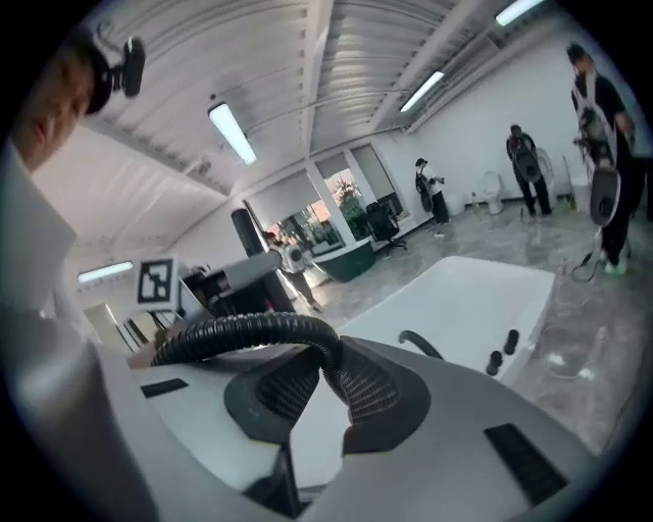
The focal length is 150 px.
What's the spatial distance between the green tub at pixel x=352, y=260 and pixel x=313, y=152? I need it in metres.
Answer:
2.47m
how far between pixel x=316, y=217 and pixel x=318, y=294
I need it in metres.
Answer:
1.73m
Say the depth of the green tub at pixel x=352, y=260. I need it in metres.
Answer:
2.93m
Report the depth value at pixel x=398, y=266. I need it in metres.
Answer:
2.60m
